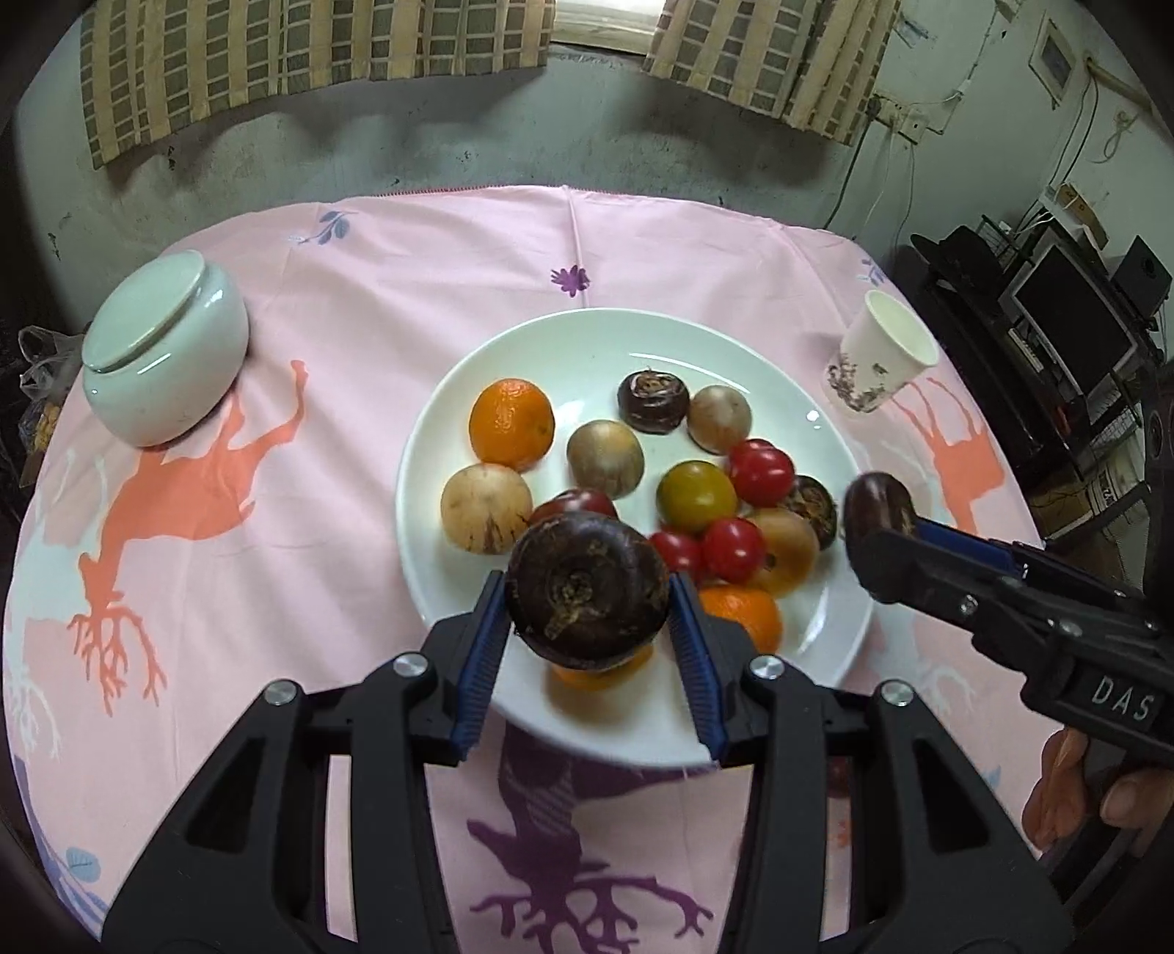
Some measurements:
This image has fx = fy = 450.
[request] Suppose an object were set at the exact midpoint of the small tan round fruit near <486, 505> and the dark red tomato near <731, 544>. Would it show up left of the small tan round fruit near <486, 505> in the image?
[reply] No.
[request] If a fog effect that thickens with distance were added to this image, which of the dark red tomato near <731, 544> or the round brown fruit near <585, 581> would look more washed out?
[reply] The dark red tomato.
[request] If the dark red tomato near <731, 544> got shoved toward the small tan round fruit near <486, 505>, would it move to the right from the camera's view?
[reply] No.
